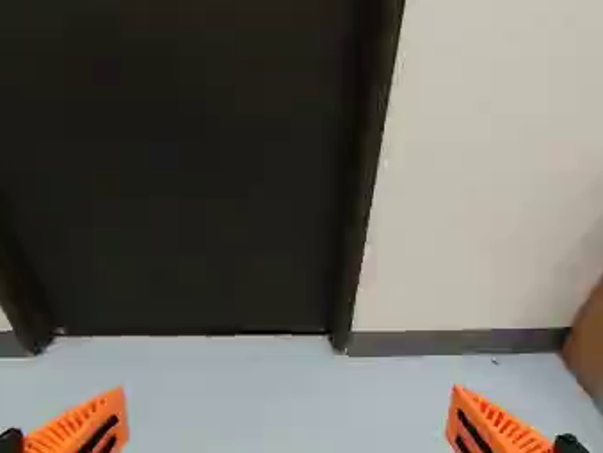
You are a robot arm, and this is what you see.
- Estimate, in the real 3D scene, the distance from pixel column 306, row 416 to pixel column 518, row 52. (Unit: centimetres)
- 90.8 cm.
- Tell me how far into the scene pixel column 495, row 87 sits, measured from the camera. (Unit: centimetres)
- 91.6 cm.
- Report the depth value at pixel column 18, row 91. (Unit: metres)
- 0.934 m.
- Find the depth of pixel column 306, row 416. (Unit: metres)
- 1.028 m.
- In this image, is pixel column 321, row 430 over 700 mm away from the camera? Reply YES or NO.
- YES.
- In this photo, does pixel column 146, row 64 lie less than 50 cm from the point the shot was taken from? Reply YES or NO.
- NO.
